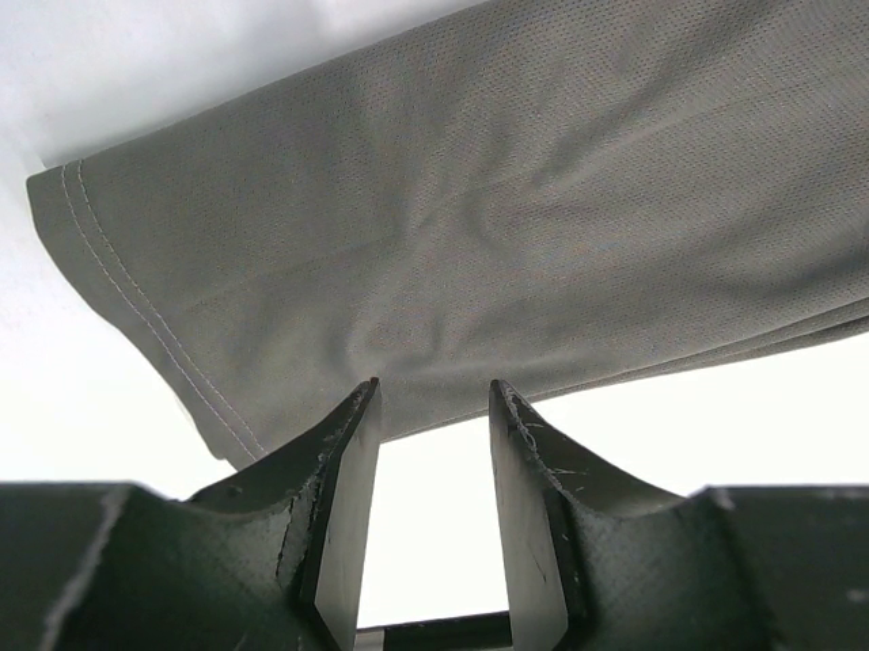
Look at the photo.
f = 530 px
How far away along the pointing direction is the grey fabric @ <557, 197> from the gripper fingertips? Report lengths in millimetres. 75 millimetres from the fingertips.
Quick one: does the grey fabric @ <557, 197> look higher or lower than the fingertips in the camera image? In the camera image, the grey fabric @ <557, 197> appears higher than the fingertips.
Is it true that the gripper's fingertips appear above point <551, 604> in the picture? Yes.
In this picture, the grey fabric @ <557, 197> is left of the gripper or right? Pretty sure it's right.
